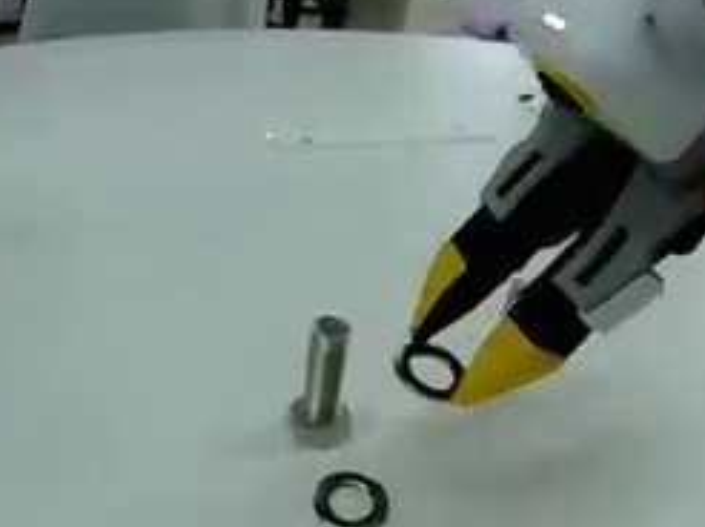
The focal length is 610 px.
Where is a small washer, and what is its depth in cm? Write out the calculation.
Location: (333, 485)
Opposite edges: (313, 502), (388, 502)
Span in pixels = 388 - 313 = 75 px
Real span ~ 3.6 cm
Distance = focal length * real span / span in pixels = 610 * 3.6 / 75 = 29.3 cm
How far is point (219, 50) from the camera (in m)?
0.91
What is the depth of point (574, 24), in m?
0.17
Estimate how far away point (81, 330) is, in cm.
33.2
